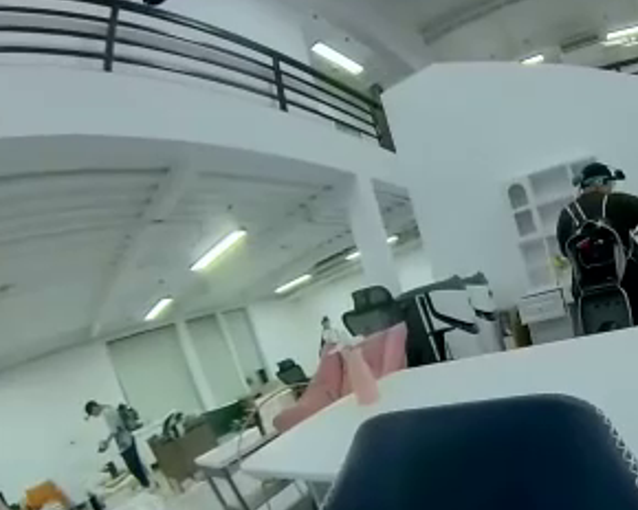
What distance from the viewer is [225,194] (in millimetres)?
3673

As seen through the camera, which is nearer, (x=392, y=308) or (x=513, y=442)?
(x=513, y=442)

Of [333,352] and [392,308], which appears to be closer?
[333,352]

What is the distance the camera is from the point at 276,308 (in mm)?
7303

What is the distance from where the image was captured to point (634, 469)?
0.131 m

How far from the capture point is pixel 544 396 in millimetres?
221

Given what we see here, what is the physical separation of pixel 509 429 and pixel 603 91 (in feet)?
12.728

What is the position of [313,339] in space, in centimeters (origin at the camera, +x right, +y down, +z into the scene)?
(-16.1, 167.0, 686.1)

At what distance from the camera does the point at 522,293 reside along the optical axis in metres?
2.900

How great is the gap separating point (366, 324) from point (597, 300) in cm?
156.4

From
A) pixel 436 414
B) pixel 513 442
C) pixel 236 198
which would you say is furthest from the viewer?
pixel 236 198

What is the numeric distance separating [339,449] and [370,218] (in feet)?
9.727

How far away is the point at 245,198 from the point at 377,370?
2621 mm

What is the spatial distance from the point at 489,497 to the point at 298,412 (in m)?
1.692

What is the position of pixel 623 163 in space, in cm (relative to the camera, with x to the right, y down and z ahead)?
(265.1, -110.3, 232.7)

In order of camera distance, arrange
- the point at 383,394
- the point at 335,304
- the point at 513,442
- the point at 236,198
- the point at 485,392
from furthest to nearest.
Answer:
the point at 335,304 → the point at 236,198 → the point at 383,394 → the point at 485,392 → the point at 513,442

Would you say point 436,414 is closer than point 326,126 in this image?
Yes

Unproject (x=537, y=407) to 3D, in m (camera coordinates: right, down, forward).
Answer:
(0.179, 0.125, 0.217)

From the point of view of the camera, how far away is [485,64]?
11.151 ft

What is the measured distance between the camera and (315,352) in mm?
6811

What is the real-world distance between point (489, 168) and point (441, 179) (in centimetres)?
56.8

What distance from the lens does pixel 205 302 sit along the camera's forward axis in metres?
6.277

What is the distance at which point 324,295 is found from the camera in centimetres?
677.4
